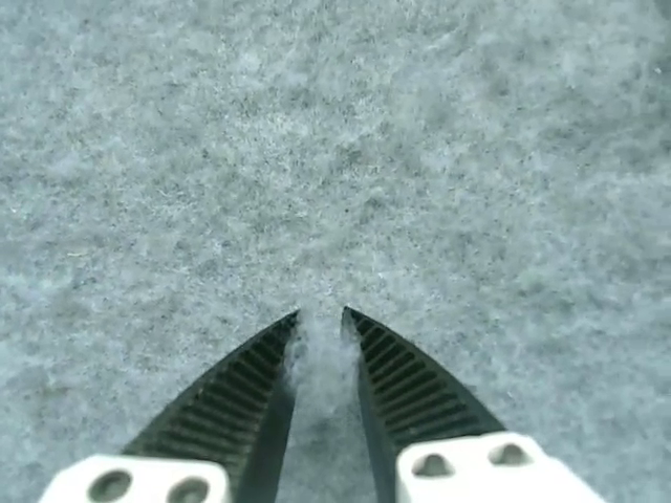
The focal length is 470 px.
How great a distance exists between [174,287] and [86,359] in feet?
0.110

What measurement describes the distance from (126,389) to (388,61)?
125 millimetres

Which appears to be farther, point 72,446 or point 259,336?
point 72,446

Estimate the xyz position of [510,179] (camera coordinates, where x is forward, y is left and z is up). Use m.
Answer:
(0.136, -0.050, 0.021)

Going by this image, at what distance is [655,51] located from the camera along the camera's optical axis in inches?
5.37

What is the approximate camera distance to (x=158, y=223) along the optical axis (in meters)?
0.143

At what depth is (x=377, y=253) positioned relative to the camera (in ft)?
0.450

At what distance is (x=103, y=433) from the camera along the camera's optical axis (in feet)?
0.456

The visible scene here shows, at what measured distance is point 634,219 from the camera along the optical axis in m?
0.133

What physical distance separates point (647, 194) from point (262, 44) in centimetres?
12.0

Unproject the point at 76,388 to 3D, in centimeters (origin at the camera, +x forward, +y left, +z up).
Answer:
(14.1, 7.7, -4.1)

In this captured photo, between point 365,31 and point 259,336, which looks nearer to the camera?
point 259,336

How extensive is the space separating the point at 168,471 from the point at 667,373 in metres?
0.129

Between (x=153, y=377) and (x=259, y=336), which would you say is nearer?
(x=259, y=336)

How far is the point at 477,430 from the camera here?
0.281 feet

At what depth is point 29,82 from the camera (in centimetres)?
15.0

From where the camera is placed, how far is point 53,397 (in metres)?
0.141

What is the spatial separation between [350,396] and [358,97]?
8.7 centimetres

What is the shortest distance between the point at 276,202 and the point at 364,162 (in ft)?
0.094

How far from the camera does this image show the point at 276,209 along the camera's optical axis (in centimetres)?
14.1

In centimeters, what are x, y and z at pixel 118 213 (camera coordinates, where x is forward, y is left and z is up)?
(14.4, 6.6, 1.2)
